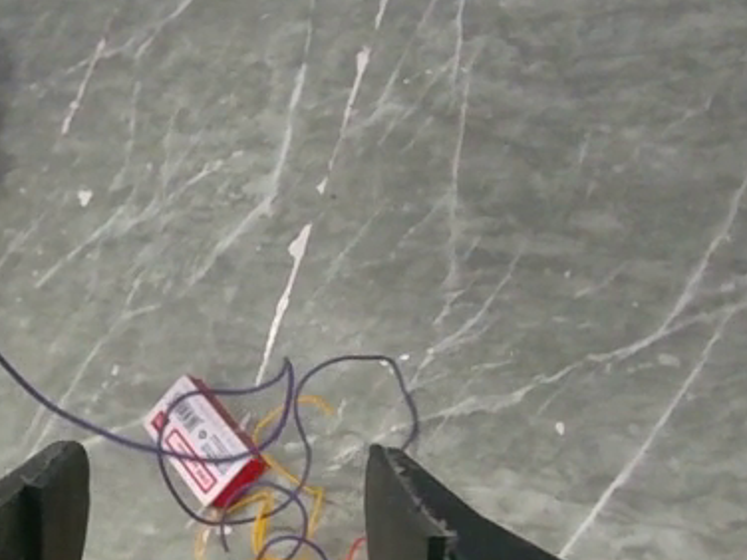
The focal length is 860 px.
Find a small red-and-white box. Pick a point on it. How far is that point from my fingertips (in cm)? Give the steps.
Where the fingertips would meet: at (224, 468), depth: about 14.9 cm
Small red-and-white box: at (191, 427), depth: about 46.6 cm
Forward = object depth - fingertip depth = 46.6 - 14.9 = 31.7 cm
Right of the fingertips: about -3.0 cm
Down from the fingertips: about 1.8 cm
Straight-line distance = sqrt(forward^2 + right^2 + down^2) = sqrt(31.7^2 + (-3.0)^2 + 1.8^2) = 31.9 cm
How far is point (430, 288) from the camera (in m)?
0.442
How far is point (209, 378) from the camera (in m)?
0.491
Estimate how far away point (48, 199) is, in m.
0.606
